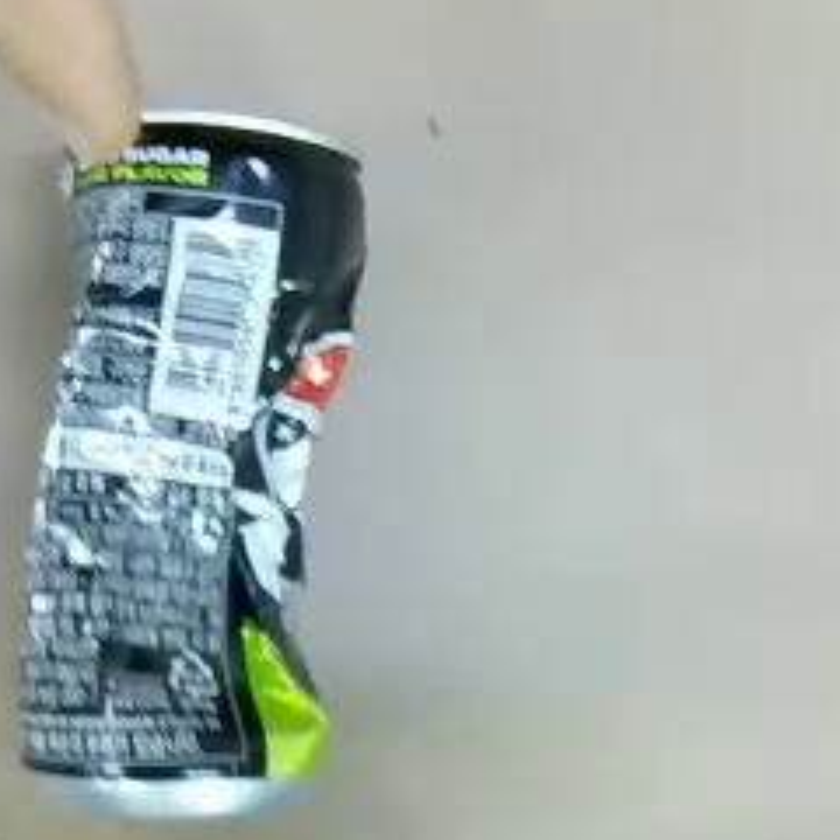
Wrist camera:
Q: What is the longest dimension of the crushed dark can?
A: Approx. 11.1cm.
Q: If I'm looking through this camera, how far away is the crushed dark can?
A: Approx. 19.4cm.
